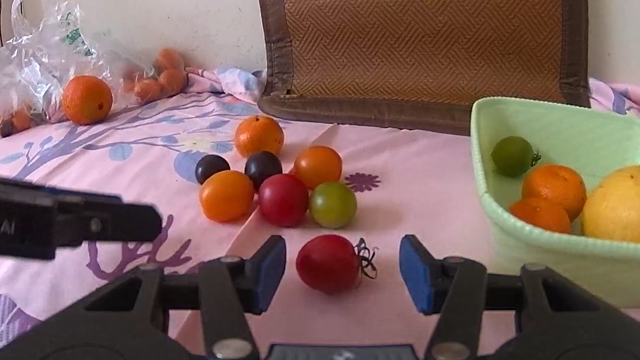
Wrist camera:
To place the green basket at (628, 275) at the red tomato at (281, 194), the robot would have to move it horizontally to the left in the image.
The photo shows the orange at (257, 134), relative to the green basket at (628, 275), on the left.
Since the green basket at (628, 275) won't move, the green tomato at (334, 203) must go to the right in the image to meet it.
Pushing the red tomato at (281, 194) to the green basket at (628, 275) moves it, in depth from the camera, closer
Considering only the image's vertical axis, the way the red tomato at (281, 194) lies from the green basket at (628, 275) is up.
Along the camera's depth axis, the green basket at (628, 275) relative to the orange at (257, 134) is closer.
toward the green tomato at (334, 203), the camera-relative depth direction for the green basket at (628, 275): farther
